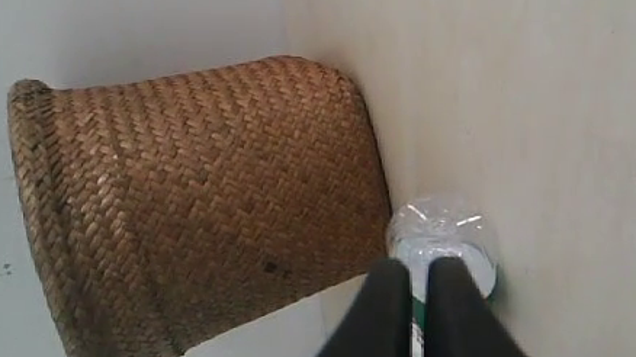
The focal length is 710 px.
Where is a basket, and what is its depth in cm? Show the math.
Location: (202, 208)
Edge pixels: (30, 252), (382, 169)
Size in pixels = √((382 − 30)² + (252 − 169)²) = 362 px
Actual size ≈ 23.9 cm
Distance from the camera = focal length × actual size / size in pixels = 710 × 23.9 / 362 = 46.9 cm
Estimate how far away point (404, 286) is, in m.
0.105
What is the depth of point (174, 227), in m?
0.482
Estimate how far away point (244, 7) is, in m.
0.676
